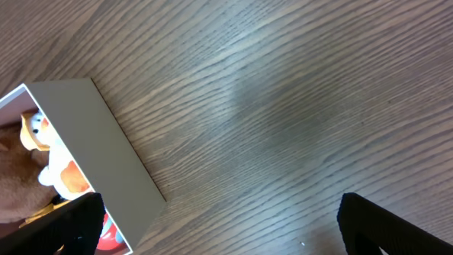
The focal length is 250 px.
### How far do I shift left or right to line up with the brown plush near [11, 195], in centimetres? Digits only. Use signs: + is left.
23.7

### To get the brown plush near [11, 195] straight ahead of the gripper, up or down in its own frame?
down

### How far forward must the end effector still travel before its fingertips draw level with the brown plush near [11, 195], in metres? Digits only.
0.145

